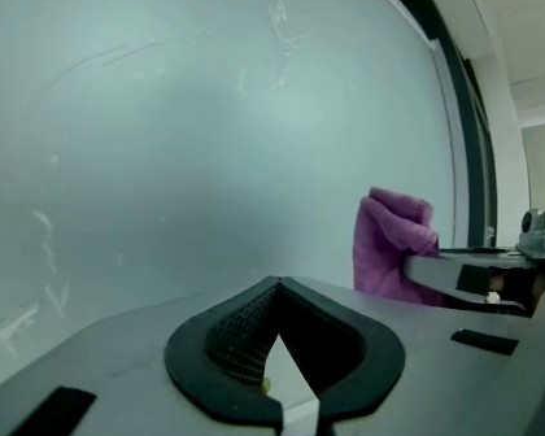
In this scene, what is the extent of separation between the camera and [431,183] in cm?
47.5

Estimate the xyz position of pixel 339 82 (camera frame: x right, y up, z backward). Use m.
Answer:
(0.117, 0.228, -0.274)

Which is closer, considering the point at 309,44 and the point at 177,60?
the point at 177,60

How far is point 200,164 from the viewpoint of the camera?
0.630 ft

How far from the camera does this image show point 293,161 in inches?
9.64

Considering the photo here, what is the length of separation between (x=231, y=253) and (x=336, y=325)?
0.163 meters

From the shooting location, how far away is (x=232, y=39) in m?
0.186

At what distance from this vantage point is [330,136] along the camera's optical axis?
10.68 inches

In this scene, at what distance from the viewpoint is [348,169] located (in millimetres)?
294

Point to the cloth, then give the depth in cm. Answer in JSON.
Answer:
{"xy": [392, 244], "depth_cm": 16.4}

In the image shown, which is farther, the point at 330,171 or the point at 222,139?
the point at 330,171

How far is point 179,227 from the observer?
19.0 centimetres

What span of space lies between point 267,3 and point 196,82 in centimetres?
20.5

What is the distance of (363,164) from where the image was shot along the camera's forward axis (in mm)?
312

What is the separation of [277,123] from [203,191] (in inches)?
4.93

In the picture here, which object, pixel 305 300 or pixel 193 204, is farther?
pixel 193 204

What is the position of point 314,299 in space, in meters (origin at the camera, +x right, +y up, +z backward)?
(0.019, -0.038, -0.089)

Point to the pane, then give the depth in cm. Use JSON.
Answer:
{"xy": [153, 112], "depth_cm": 16.2}

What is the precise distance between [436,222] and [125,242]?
2.411ft
